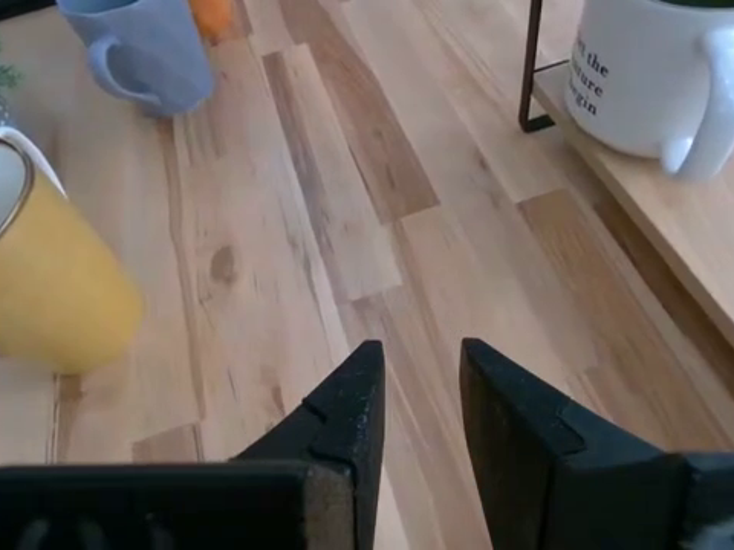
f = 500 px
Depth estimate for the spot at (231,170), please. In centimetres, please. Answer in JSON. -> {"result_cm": 38.4}
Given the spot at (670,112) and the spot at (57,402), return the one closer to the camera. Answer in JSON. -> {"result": "spot at (670,112)"}
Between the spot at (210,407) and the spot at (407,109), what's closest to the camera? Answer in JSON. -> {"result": "spot at (210,407)"}
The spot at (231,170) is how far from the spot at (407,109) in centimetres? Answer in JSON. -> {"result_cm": 14.6}
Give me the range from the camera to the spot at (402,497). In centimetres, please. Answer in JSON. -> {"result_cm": 24.3}
